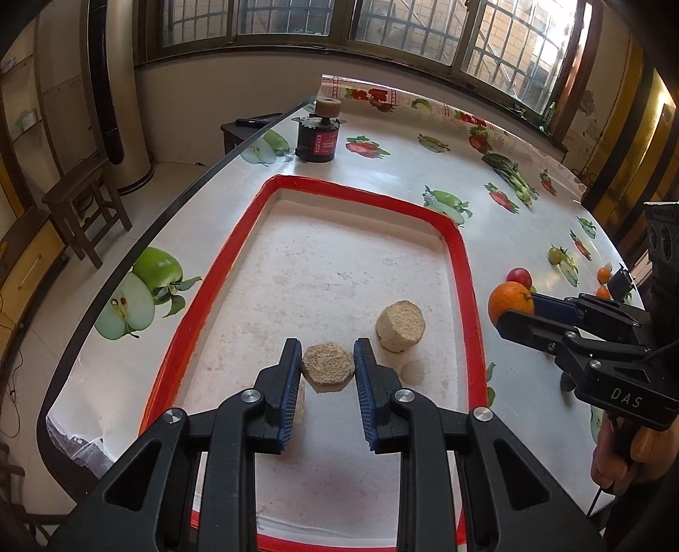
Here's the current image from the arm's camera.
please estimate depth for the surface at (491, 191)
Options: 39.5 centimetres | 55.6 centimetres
39.5 centimetres
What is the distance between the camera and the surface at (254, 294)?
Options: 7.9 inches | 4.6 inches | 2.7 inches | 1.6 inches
7.9 inches
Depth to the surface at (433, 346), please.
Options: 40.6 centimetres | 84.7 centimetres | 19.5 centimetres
19.5 centimetres
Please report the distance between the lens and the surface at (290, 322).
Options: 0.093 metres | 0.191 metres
0.191 metres
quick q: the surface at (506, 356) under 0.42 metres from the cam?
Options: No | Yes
Yes
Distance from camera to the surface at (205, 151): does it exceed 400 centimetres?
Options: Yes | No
No
